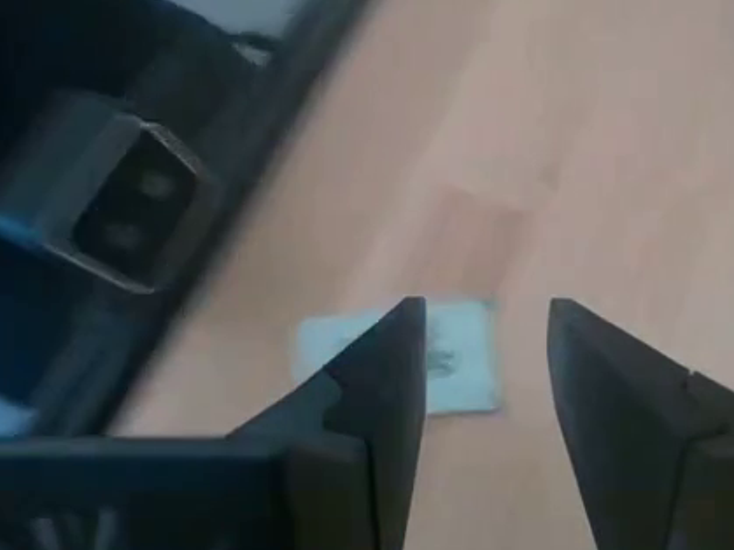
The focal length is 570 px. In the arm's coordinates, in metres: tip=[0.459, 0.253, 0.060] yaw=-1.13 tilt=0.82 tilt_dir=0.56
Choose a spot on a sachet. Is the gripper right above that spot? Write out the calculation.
Sachet: at (465, 358)
Going straight down, the gripper lands at: (496, 400)
Error right in the image ≈ -0.009 m
Error up in the image ≈ 0.012 m
Image right, in the arm's axes = (cos(yaw), sin(yaw)) = (cos(-1.13), sin(-1.13)) = (0.427, -0.904)
Image up, in the arm's axes = (-sin(yaw), cos(yaw)) = (0.904, 0.427)
Move = error right · image right + error up · image up = -0.009 · (0.427, -0.904) + 0.012 · (0.904, 0.427) = (0.007, 0.013) m
New position = tip + move = (0.459, 0.253) + (0.007, 0.013) = (0.466, 0.266) m
Length of the move = √(0.007² + 0.013²) = 0.015 m
Lined up (within 0.02 m)? 0.015 < 0.02, so yes
